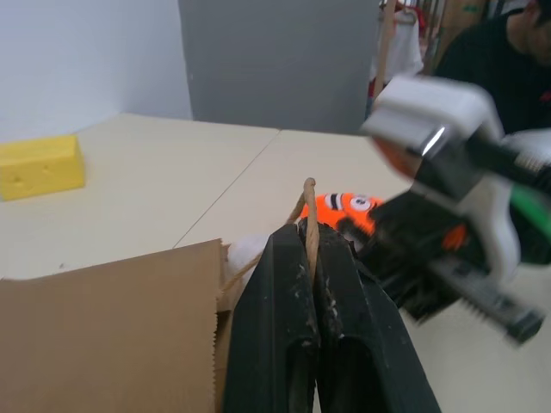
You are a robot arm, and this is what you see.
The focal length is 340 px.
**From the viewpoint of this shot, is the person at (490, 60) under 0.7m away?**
No.

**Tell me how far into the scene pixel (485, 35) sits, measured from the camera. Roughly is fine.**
0.93m.

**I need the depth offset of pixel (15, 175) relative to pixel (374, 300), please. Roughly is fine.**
0.39m.

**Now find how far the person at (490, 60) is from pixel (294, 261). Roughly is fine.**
1.12m.

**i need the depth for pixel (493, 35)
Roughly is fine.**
0.92m.

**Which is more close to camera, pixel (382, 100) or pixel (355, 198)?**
Pixel (382, 100).

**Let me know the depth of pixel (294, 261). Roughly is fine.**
0.07m.

